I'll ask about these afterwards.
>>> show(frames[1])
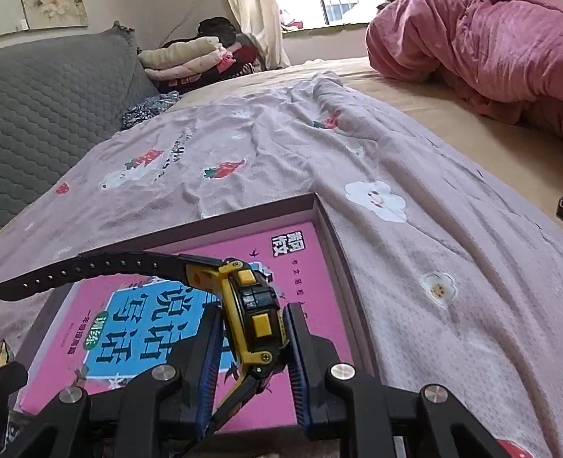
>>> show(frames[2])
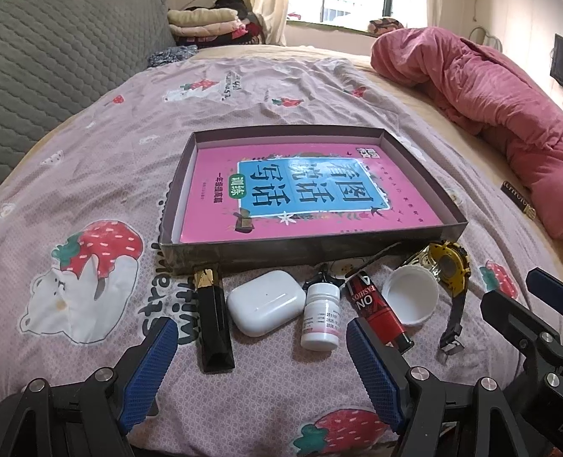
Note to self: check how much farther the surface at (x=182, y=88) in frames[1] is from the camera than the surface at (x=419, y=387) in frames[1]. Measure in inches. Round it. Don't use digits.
sixty-one inches
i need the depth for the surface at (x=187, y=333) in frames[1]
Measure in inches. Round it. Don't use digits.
nine inches
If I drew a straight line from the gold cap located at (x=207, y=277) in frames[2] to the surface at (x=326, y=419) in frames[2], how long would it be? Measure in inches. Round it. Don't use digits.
six inches
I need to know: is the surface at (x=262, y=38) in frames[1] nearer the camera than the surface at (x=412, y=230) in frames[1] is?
no
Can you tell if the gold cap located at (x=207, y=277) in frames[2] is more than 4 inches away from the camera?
yes
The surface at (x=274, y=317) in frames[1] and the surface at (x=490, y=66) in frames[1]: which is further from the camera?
the surface at (x=490, y=66) in frames[1]
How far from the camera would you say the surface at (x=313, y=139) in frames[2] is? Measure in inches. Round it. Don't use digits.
fifteen inches
